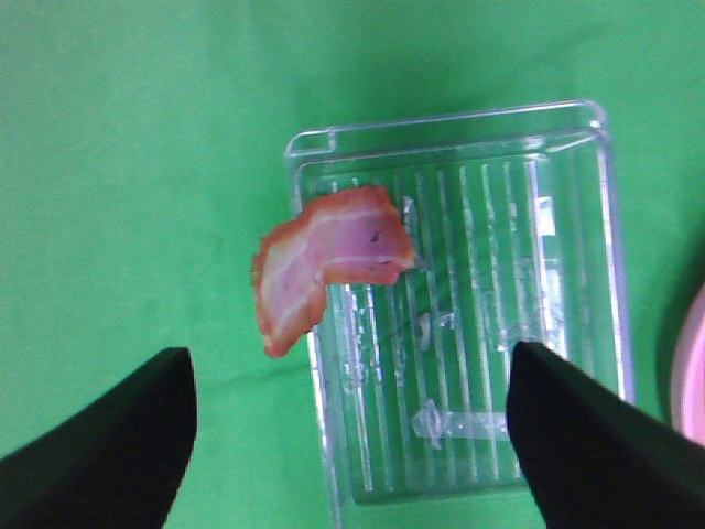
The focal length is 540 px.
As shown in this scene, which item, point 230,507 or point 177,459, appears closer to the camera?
point 177,459

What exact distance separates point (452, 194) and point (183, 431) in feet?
0.624

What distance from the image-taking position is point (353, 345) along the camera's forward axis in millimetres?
275

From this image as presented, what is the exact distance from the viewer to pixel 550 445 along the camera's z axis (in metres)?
0.101

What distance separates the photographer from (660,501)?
67mm

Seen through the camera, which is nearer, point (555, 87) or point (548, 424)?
point (548, 424)

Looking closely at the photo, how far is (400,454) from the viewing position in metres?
0.281

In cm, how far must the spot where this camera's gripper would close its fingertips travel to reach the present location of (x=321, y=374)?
16.1

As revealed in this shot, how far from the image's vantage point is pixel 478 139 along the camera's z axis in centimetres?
26.7

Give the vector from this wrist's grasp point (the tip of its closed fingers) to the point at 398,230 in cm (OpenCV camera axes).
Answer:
(2.4, -3.7, 14.7)

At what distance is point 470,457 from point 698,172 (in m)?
0.183

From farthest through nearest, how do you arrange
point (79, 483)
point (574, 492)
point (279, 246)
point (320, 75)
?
point (320, 75), point (279, 246), point (574, 492), point (79, 483)

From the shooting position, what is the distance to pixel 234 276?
272 mm

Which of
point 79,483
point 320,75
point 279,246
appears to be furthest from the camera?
point 320,75

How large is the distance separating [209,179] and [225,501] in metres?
0.166

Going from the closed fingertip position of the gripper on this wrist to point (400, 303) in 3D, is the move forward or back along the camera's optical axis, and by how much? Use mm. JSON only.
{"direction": "forward", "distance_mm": 153}

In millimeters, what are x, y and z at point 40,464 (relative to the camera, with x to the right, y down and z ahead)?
(-42, 30, 74)

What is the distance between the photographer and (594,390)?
95 millimetres

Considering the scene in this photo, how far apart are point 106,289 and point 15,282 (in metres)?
0.044

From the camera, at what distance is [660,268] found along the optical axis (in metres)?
0.276

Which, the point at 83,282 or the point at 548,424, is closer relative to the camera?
the point at 548,424

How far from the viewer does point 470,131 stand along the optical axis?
26.7cm

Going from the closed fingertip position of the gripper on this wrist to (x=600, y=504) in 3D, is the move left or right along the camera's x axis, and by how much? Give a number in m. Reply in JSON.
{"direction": "right", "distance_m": 0.038}

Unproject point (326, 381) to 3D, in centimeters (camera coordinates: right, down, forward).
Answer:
(-1.2, 7.2, 27.7)

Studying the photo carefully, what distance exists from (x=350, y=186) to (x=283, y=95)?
0.055 meters

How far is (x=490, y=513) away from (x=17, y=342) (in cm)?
25.6

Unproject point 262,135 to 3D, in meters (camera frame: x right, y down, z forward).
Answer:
(-0.043, -0.052, 0.266)
